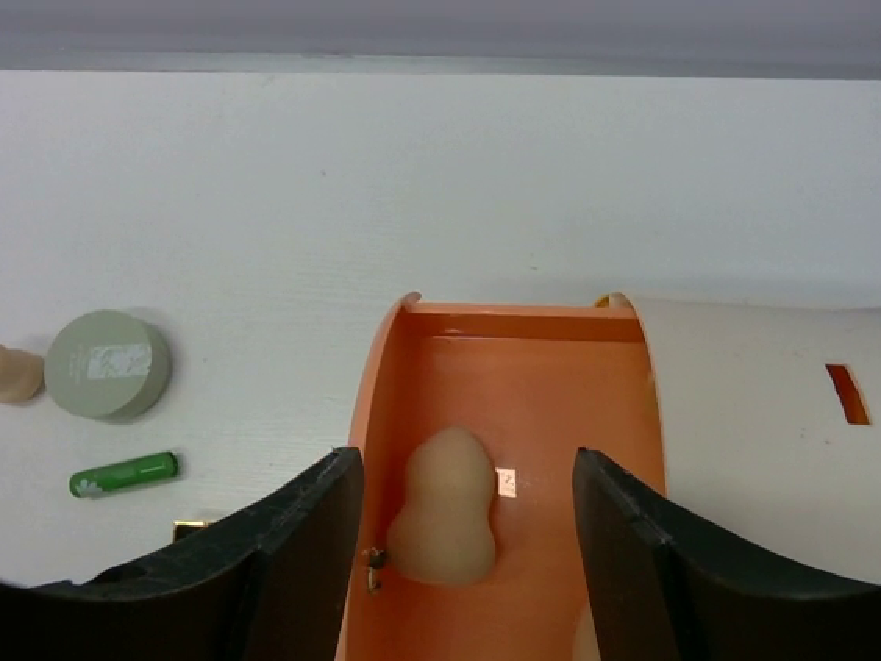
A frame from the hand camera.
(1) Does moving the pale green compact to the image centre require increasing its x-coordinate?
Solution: yes
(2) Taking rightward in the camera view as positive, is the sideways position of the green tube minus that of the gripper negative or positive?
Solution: negative
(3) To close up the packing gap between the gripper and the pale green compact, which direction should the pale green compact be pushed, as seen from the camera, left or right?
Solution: right
